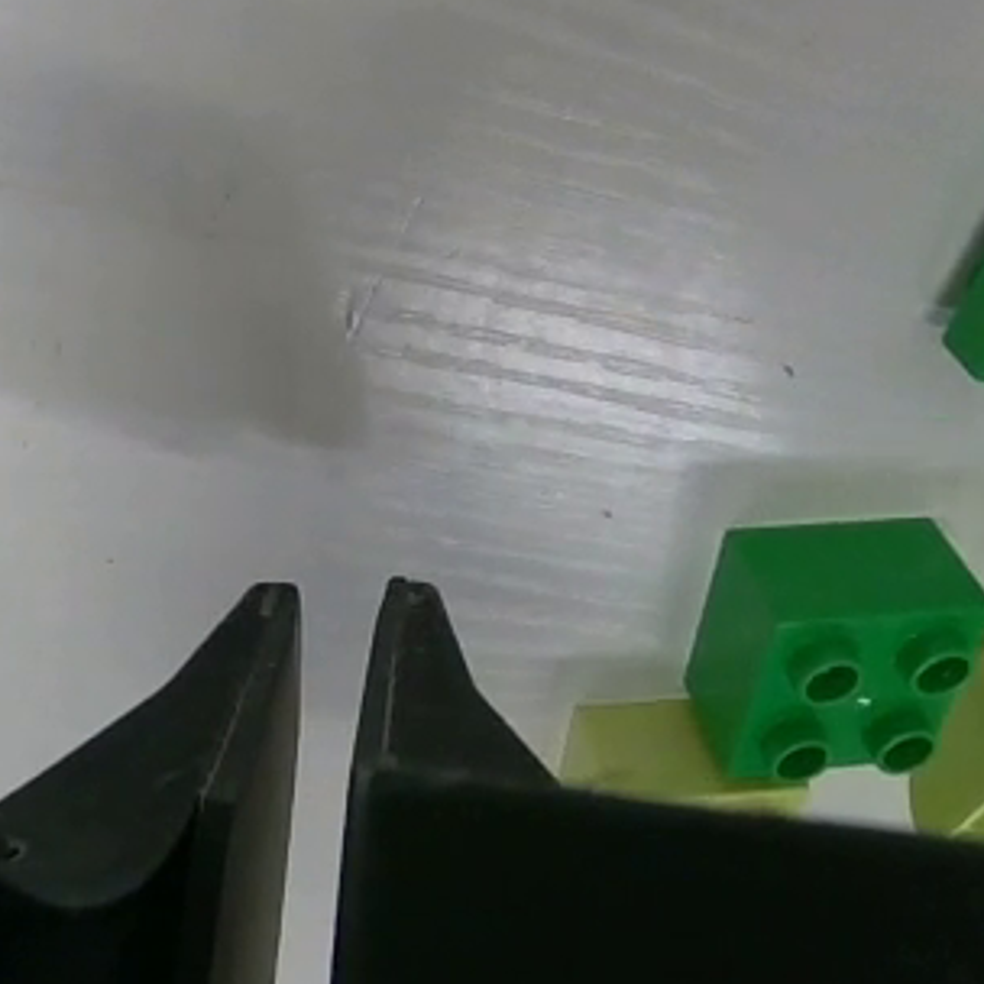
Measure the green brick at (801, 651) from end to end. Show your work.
Actual span ~ 3.9 cm
Endpoints: (692, 657), (980, 642)
Span in pixels = sqrt((980 - 692)**2 + (657 - 642)**2) = 288 px
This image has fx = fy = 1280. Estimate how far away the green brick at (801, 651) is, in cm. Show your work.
Depth = focal length * actual span / span in pixels = 1280 * 3.9 / 288 = 17.3 cm
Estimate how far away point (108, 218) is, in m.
0.139
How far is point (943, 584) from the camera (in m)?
0.171
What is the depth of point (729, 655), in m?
0.180
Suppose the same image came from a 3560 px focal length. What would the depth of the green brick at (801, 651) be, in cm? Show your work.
Depth = focal length * actual span / span in pixels = 3560 * 3.9 / 288 = 48.2 cm
